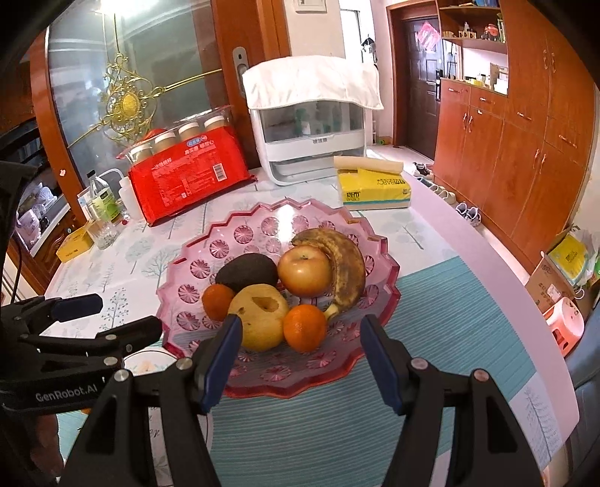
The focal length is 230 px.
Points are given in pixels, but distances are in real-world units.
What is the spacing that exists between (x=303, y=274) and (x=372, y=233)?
0.323 feet

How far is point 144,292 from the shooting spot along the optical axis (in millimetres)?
333

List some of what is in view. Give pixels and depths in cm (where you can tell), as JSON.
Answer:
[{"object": "yellow pear", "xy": [261, 317], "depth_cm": 20.9}, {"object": "avocado", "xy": [248, 272], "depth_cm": 26.8}, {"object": "pink glass plate", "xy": [244, 232]}, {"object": "brown banana", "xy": [345, 262], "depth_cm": 24.6}, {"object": "apple", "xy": [306, 272], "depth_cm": 25.2}]

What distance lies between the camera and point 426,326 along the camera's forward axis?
241mm

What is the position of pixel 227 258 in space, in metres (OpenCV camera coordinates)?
(-0.107, 0.000, 0.322)

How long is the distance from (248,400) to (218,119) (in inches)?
22.77

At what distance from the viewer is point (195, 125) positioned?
17.83 inches

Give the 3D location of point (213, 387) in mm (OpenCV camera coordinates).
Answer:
(-31, 46, 67)

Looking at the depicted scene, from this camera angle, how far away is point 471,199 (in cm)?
148.2

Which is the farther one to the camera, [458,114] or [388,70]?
[388,70]

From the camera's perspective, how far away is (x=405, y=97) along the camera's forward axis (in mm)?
2271

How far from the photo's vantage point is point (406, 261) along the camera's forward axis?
12.52 inches

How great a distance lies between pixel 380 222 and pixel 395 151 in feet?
9.257

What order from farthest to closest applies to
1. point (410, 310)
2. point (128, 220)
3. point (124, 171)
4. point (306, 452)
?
point (128, 220)
point (124, 171)
point (410, 310)
point (306, 452)

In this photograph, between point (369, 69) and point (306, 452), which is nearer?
point (306, 452)

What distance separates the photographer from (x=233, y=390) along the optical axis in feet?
0.497

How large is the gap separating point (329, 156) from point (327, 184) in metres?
0.069

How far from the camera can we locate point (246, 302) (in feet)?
0.716
